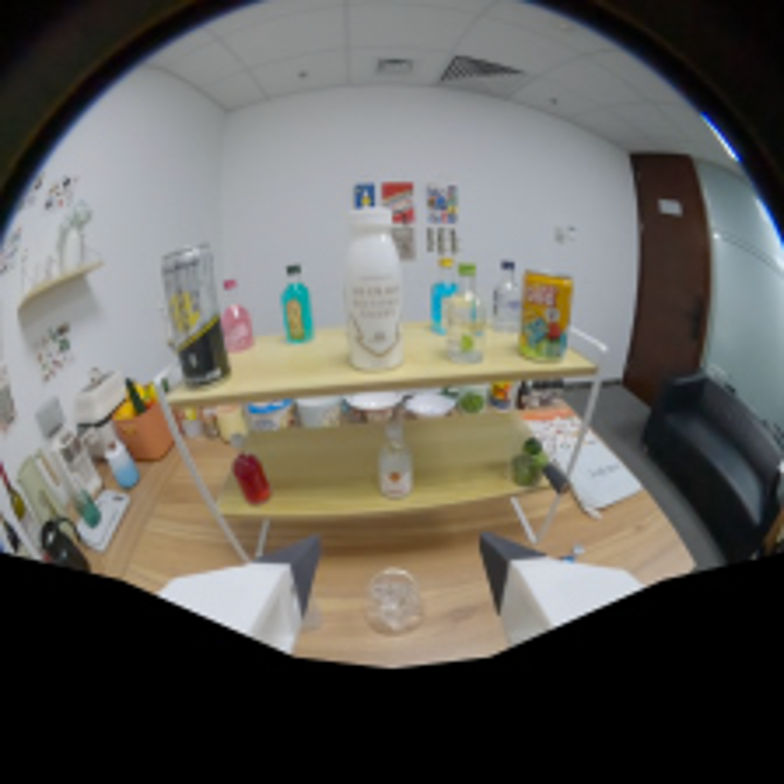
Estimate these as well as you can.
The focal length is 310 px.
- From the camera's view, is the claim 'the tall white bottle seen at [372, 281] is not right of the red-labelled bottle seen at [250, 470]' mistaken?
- yes
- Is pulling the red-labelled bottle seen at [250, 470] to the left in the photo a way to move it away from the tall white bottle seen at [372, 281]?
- yes
